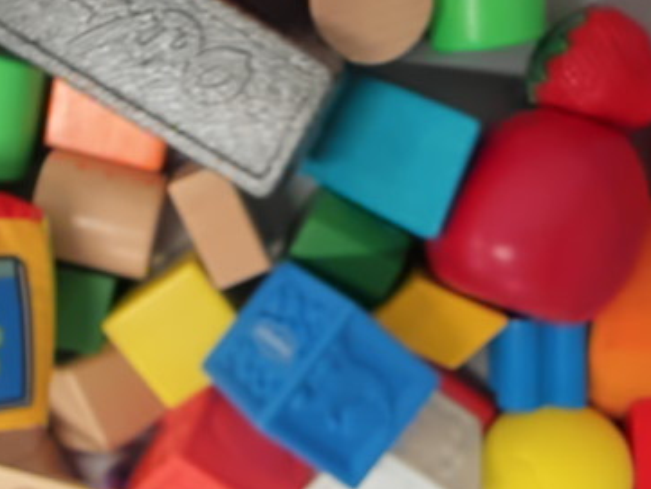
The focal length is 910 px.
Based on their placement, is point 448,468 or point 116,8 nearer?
point 116,8

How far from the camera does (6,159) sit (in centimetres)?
33.7

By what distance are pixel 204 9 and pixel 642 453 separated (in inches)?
9.59

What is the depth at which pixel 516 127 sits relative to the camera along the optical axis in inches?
12.85

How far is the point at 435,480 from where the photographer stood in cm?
34.6

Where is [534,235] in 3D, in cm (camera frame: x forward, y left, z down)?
(31.6, -7.1, -0.3)

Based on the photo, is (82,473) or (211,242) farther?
(82,473)

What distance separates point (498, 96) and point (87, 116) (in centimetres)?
16.1

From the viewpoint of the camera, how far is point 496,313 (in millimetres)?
357

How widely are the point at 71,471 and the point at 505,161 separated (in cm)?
23.6

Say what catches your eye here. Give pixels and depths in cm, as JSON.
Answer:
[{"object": "red block", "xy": [217, 477], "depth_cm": 34.0}, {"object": "red apple", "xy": [547, 215], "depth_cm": 31.5}, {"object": "blue block", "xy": [320, 372], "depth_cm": 30.7}, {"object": "yellow ball", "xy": [558, 477], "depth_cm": 35.8}, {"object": "grey eraser", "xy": [145, 35], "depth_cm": 30.6}]

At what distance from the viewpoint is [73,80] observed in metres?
0.313

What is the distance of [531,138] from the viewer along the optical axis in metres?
0.322

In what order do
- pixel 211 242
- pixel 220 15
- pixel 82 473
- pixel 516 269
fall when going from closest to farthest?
pixel 220 15
pixel 516 269
pixel 211 242
pixel 82 473

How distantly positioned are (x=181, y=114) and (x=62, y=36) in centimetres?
4.8

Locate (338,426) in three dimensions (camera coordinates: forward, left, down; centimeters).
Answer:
(32.0, -0.4, 6.4)

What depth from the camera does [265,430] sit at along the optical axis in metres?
0.302

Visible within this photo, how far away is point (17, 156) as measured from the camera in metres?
0.340
